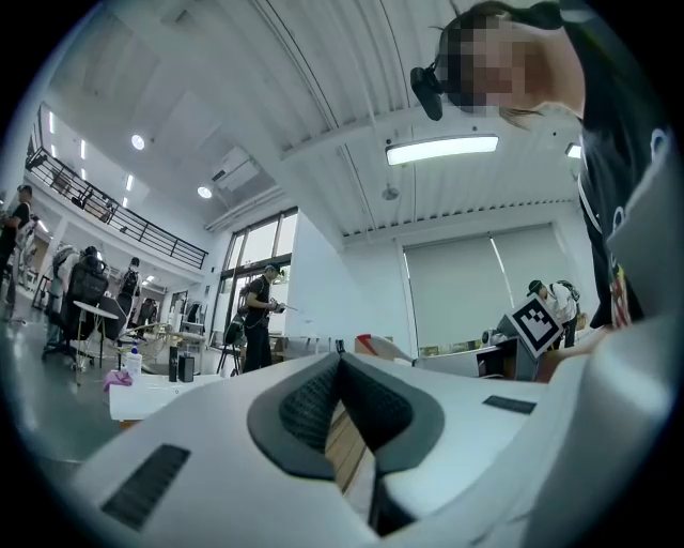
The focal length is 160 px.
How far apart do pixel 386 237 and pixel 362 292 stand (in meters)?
1.102

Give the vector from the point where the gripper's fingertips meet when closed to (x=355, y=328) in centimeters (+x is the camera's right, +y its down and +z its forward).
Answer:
(25.5, 91.9, 247.0)

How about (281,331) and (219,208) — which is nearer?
(281,331)

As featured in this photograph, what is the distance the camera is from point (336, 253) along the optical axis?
3255mm

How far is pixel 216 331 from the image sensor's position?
14.106 ft

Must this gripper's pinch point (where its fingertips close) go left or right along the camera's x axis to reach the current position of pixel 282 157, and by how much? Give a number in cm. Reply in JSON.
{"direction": "left", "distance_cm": 61.3}

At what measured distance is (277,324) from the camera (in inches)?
135.83

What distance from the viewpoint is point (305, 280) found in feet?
10.754

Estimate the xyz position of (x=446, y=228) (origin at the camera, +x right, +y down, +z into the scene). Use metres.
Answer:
(1.951, -0.755, 2.584)

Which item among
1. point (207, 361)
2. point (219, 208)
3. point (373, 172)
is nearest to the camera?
point (373, 172)

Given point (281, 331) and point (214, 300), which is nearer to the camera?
point (281, 331)

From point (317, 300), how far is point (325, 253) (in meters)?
0.996

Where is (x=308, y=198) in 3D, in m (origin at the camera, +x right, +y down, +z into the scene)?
(-0.401, -0.916, 1.949)

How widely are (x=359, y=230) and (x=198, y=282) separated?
6317 mm

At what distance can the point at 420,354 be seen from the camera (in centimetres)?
215.2

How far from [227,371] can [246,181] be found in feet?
17.159

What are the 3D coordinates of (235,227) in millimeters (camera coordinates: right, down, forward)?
(-4103, -1673, 5615)

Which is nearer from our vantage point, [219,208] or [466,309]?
[466,309]

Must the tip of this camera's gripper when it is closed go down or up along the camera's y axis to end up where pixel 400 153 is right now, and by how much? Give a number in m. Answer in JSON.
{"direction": "up", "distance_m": 1.133}

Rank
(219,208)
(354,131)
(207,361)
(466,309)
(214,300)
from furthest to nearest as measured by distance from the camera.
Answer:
(219,208) → (214,300) → (207,361) → (466,309) → (354,131)

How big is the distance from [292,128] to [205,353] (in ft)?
17.051

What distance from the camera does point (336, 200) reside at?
2.295 meters

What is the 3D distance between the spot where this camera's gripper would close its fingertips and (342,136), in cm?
173.1

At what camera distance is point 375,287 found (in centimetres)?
271.6

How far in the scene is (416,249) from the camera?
2.796 meters

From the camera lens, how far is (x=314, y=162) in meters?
1.688

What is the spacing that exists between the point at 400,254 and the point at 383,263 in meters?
0.351
